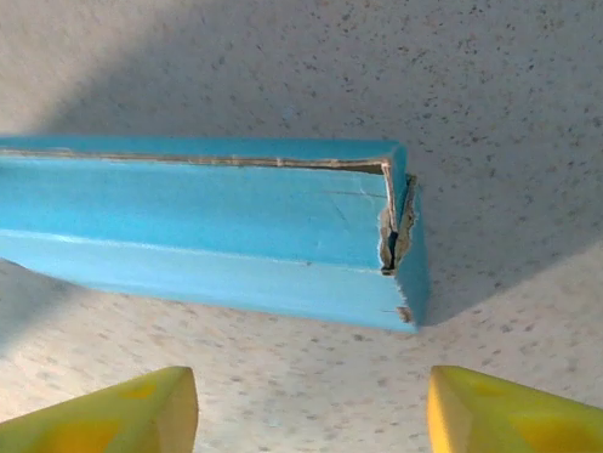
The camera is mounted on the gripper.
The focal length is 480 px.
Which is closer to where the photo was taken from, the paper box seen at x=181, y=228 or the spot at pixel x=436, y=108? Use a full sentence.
Between the paper box seen at x=181, y=228 and the spot at pixel x=436, y=108, the one more in the foreground is the paper box seen at x=181, y=228.
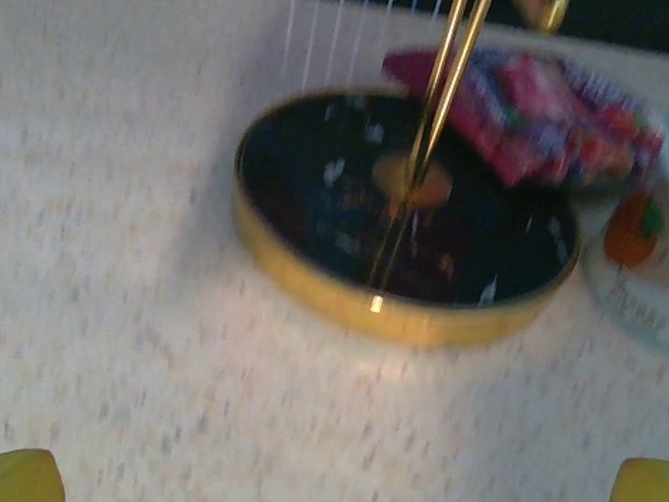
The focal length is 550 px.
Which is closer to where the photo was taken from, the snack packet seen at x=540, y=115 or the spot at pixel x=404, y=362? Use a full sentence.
Between the snack packet seen at x=540, y=115 and the spot at pixel x=404, y=362, the one more in the foreground is the spot at pixel x=404, y=362.
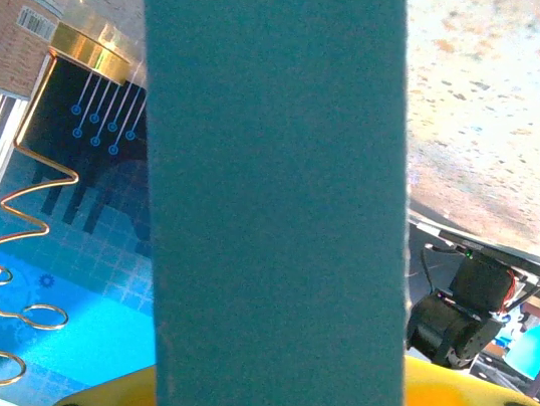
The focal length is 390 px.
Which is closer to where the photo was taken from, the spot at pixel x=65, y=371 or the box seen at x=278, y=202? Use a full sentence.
Between the spot at pixel x=65, y=371 and the box seen at x=278, y=202, the one more in the foreground is the box seen at x=278, y=202.
